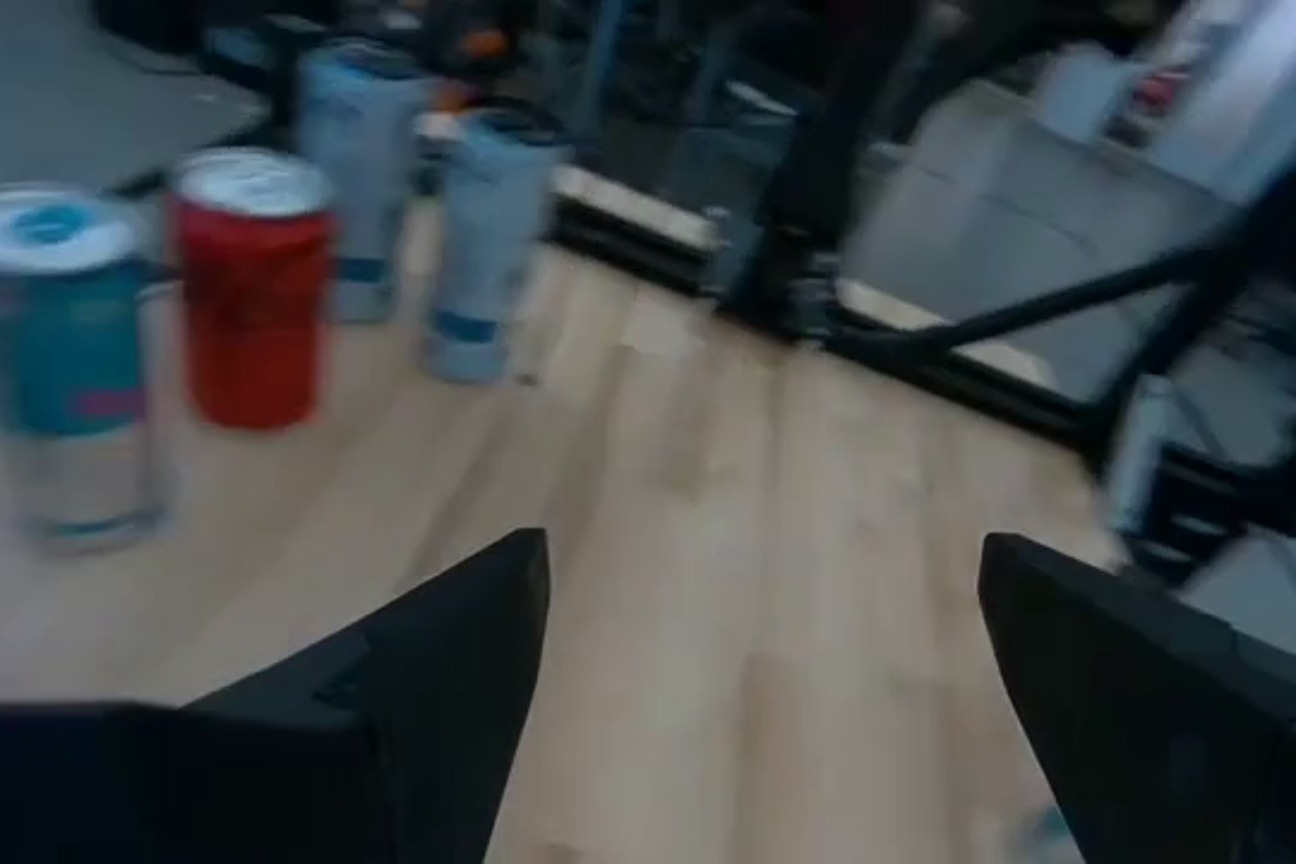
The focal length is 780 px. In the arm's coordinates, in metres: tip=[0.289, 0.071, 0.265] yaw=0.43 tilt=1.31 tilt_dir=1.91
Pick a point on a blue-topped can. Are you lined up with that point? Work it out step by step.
Blue-topped can: pixel (42, 241)
Spot straight below the gripper: below the picture
Error right in the picture ≈ -0.207 m
Error up in the picture ≈ 0.155 m
Picture right, in the arm's axes = (cos(yaw), sin(yaw)) = (cos(0.43), sin(0.43)) = (0.909, 0.417)
Picture up, in the arm's axes = (-sin(yaw), cos(yaw)) = (-0.417, 0.909)
Move = error right × picture right + error up × picture up = -0.207 × (0.909, 0.417) + 0.155 × (-0.417, 0.909) = (-0.253, 0.055) m
New position = tip + move = (0.289, 0.071) + (-0.253, 0.055) = (0.036, 0.126) m
Length of the move = √((-0.253)² + 0.055²) = 0.259 m
Lined up (within 0.02 m)? 0.259 ≥ 0.02, so no
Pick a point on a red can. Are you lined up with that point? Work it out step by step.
Red can: pixel (248, 193)
Spot straight below the gripper: below the picture
Error right in the picture ≈ -0.186 m
Error up in the picture ≈ 0.240 m
Picture right, in the arm's axes = (cos(yaw), sin(yaw)) = (cos(0.43), sin(0.43)) = (0.909, 0.417)
Picture up, in the arm's axes = (-sin(yaw), cos(yaw)) = (-0.417, 0.909)
Move = error right × picture right + error up × picture up = -0.186 × (0.909, 0.417) + 0.240 × (-0.417, 0.909) = (-0.269, 0.141) m
New position = tip + move = (0.289, 0.071) + (-0.269, 0.141) = (0.020, 0.212) m
Length of the move = √((-0.269)² + 0.141²) = 0.304 m
Lined up (within 0.02 m)? 0.304 ≥ 0.02, so no
